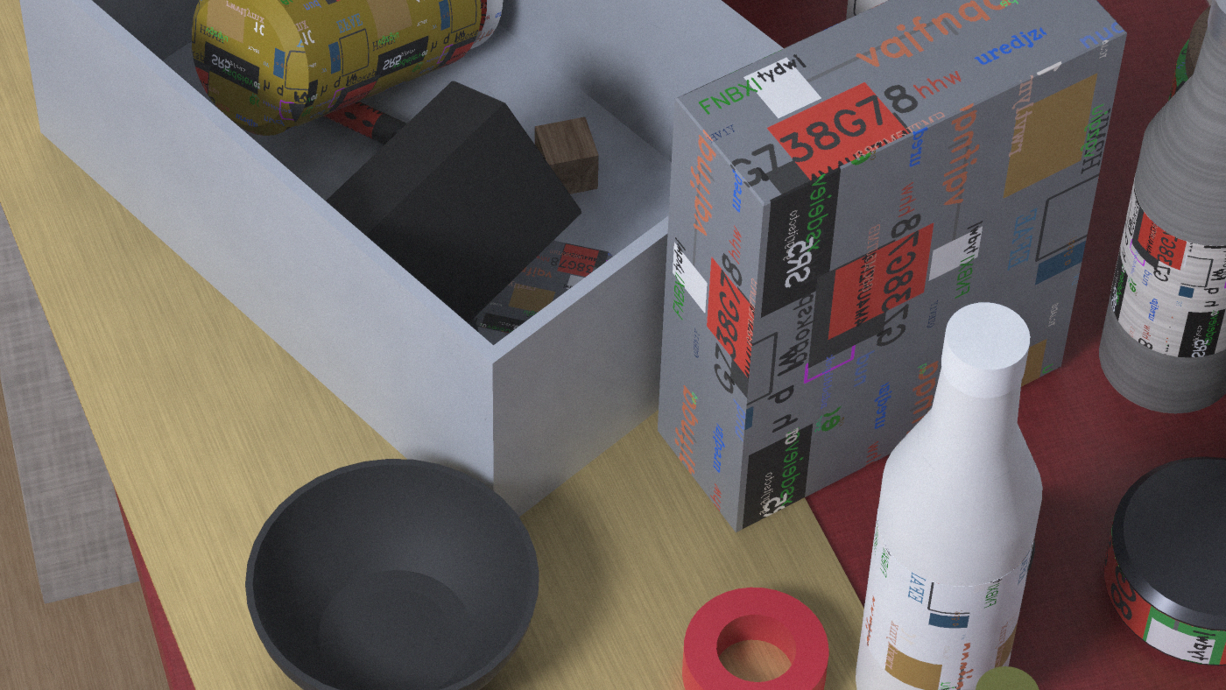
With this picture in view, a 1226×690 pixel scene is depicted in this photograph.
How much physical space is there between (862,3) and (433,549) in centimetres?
32.1

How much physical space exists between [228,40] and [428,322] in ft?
0.636

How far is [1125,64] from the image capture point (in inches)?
66.70

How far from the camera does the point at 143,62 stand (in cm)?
152.0

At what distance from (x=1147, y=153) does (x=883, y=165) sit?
0.147 metres

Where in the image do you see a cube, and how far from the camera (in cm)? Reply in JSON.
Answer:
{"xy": [570, 153], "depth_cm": 161.8}

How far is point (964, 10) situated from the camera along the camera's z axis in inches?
55.79

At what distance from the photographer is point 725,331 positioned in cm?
144.3

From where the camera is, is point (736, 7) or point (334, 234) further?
point (736, 7)

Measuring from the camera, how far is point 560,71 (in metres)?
1.675

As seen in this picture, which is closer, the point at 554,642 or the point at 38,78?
the point at 554,642

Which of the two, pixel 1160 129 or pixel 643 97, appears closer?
pixel 1160 129

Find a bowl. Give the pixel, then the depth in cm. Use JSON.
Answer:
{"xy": [392, 580], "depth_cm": 150.7}

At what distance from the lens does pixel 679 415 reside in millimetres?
1529

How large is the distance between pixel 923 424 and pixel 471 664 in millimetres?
234

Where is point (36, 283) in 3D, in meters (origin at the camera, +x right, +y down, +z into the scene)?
(-0.251, -0.027, 1.601)

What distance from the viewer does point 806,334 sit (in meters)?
1.443

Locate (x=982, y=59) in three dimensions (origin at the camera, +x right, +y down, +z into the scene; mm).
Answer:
(141, -109, 1402)

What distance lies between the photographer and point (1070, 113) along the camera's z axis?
4.702 ft
